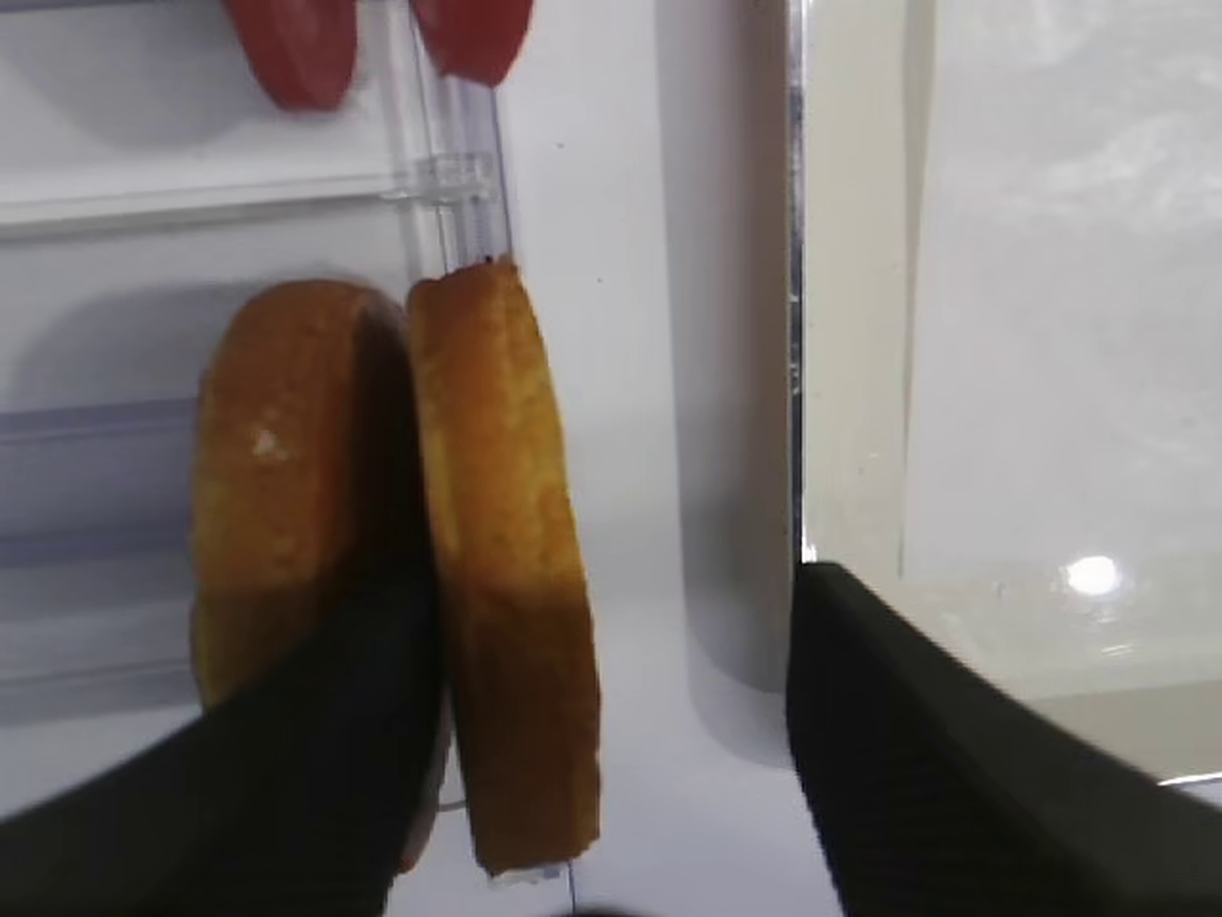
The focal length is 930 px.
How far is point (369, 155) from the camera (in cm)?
19.3
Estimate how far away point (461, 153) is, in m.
0.194
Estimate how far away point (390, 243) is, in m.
0.199
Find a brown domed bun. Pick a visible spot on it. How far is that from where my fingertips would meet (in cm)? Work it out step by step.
Where the fingertips would meet: at (620, 631), depth ~ 12.1 cm
Brown domed bun: at (520, 629), depth ~ 11.4 cm
Forward = object depth - fingertip depth = 11.4 - 12.1 = -0.7 cm
Right of the fingertips ~ -1.2 cm
Down from the fingertips ~ -0.2 cm
Total distance = sqrt(forward**2 + right**2 + down**2) = sqrt((-0.7)**2 + (-1.2)**2 + (-0.2)**2) = 1.4 cm
